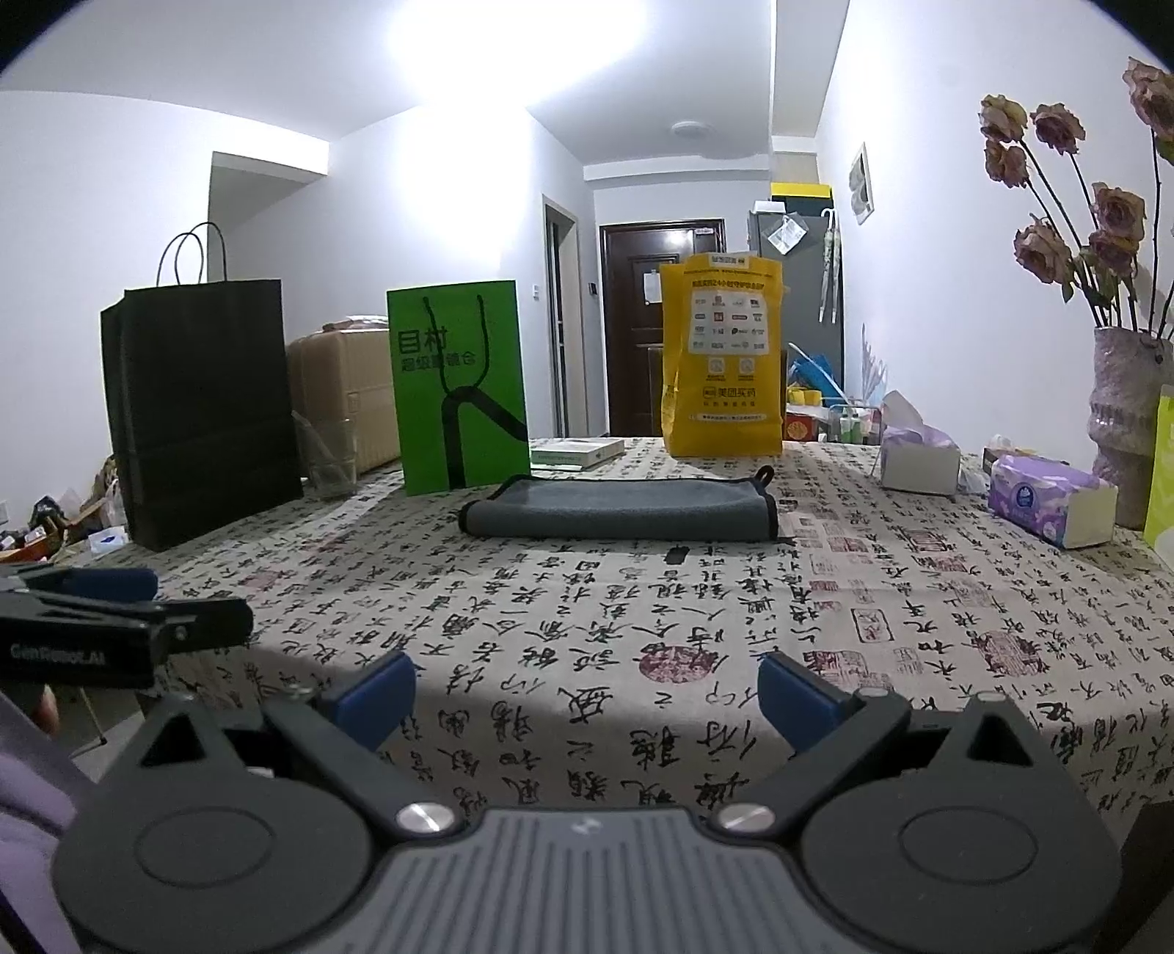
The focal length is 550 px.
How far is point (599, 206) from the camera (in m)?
4.63
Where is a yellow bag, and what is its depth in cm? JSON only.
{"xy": [723, 303], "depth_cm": 71.3}
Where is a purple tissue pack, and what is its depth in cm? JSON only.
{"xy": [1057, 501], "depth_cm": 38.6}
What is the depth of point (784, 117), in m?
2.76
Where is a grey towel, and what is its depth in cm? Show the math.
Pixel: (731, 511)
Opposite edges: (459, 515), (774, 503)
Apparent size = sqrt((774 - 459)^2 + (515 - 503)^2) = 315 px
Real size ≈ 29.0 cm
Depth = focal length * real size / apparent size = 550 * 29.0 / 315 = 50.6 cm
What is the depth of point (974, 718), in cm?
6.9
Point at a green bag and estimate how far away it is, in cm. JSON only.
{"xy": [454, 336], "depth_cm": 64.7}
